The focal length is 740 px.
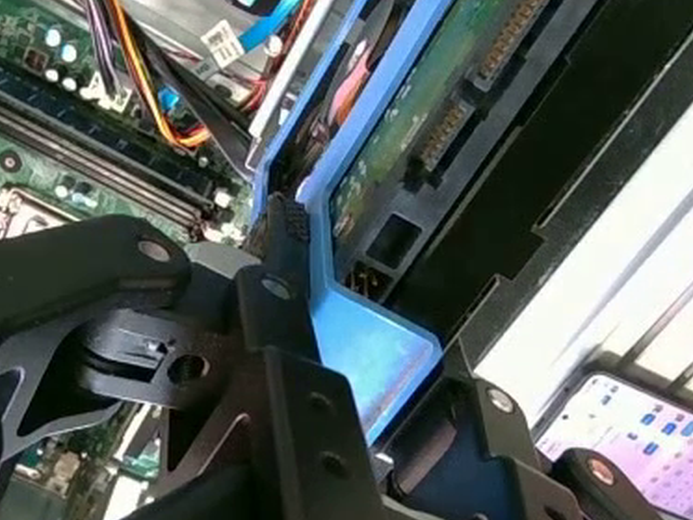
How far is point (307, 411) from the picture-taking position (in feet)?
0.278

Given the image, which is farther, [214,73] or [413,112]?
[214,73]

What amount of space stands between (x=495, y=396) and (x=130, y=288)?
0.213 feet

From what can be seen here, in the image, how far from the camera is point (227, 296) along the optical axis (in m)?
0.114

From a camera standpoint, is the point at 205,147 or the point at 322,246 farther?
the point at 205,147

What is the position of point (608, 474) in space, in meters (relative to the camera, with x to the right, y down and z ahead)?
(0.042, 0.035, 0.118)

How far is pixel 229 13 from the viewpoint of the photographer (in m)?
0.369

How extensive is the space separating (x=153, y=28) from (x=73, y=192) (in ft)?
0.307

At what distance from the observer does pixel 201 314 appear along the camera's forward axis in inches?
4.23

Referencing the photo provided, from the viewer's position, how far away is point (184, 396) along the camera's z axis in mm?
107

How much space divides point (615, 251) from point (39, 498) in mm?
364

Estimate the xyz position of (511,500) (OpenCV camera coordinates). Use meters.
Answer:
(0.021, 0.031, 0.094)

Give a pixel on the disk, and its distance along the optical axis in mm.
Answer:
(443, 91), 133 mm

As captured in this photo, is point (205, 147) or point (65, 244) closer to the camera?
point (65, 244)

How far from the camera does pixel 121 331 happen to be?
0.101 metres

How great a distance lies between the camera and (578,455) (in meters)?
0.119

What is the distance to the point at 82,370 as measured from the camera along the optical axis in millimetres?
100

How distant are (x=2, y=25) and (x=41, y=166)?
0.070 meters
